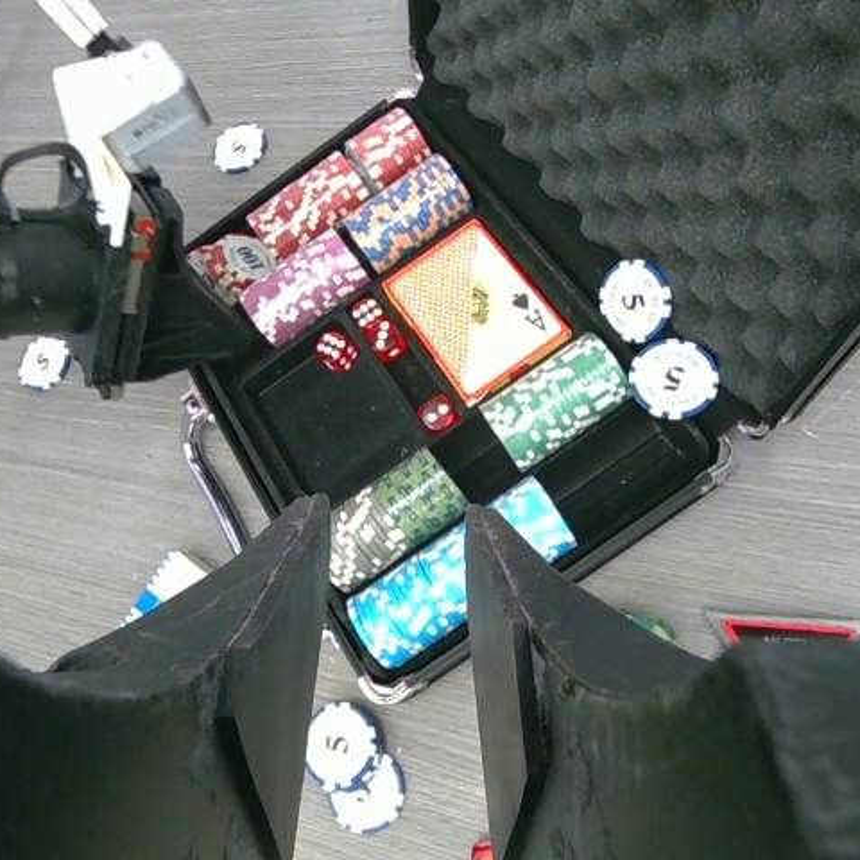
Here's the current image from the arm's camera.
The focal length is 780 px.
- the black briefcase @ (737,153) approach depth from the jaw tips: 18.1 cm.
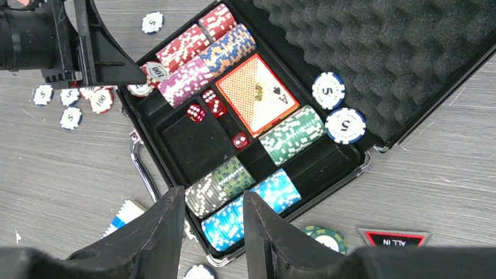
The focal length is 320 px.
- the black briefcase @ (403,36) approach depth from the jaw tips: 14.3 cm.
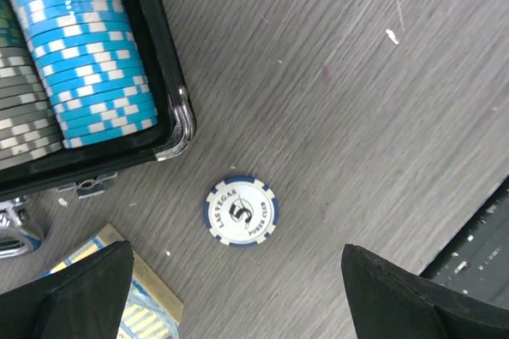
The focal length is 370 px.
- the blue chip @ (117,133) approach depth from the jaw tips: 3.0 cm.
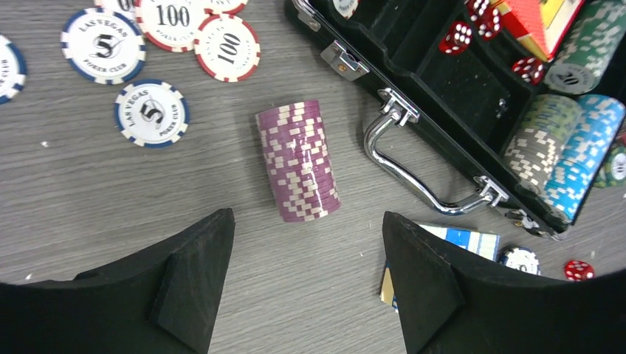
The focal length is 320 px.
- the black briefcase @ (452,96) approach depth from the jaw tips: 13.1 cm.
